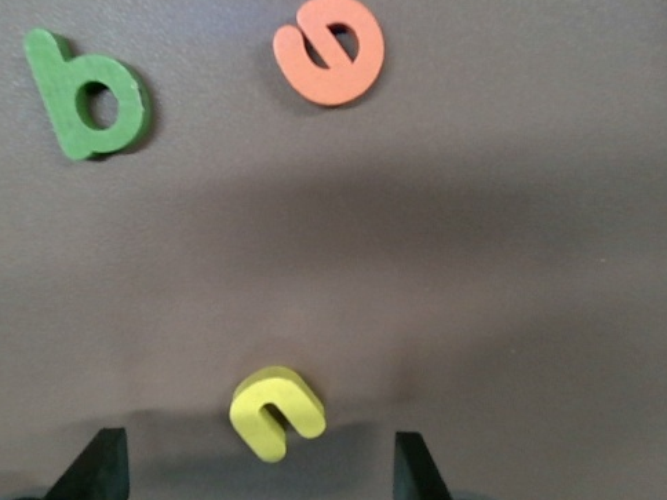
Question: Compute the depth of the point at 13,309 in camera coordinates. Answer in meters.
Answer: Roughly 0.148 m.

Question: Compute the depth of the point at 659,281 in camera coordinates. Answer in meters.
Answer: Roughly 0.158 m.

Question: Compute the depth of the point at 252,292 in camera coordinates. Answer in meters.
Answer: Roughly 0.151 m.

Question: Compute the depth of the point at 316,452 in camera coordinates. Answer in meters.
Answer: Roughly 0.164 m.

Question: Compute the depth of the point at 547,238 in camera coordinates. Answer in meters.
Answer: Roughly 0.153 m.

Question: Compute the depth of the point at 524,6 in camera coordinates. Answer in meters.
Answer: Roughly 0.139 m.

